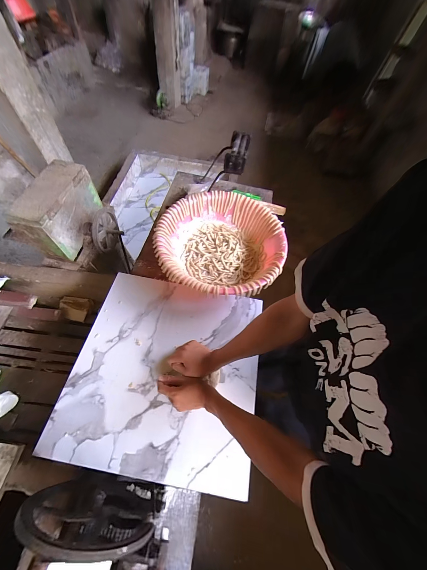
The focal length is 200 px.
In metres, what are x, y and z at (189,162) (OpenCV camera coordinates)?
(-0.252, -1.274, 2.137)

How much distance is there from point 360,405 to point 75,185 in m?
1.095

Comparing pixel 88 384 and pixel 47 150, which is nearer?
pixel 88 384

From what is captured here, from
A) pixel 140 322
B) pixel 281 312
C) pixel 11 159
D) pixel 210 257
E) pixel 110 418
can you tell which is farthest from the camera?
pixel 11 159

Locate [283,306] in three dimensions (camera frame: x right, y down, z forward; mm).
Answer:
(130, 40, 381)

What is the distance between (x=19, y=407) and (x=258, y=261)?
3.542ft

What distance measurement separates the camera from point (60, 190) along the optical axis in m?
0.775

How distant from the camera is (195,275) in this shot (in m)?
0.714

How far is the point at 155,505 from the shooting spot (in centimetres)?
58.6

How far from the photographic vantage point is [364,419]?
232 millimetres

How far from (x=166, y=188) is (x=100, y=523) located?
8.000 feet

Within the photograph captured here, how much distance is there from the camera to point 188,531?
22.82 inches

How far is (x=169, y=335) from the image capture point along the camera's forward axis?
614 mm

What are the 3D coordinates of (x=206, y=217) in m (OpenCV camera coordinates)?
(-0.027, -0.265, 0.807)

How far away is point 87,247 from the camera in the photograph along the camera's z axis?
94.7 cm

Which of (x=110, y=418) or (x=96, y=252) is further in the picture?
(x=96, y=252)

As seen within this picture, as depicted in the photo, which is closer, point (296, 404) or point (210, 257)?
point (296, 404)

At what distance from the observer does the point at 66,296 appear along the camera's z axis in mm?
1014

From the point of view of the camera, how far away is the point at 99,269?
1002 mm

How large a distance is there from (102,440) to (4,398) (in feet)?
1.387

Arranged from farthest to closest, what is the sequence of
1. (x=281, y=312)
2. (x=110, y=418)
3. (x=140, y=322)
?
(x=140, y=322) > (x=110, y=418) > (x=281, y=312)

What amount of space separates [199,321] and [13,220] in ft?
2.395

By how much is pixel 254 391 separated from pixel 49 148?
1926mm
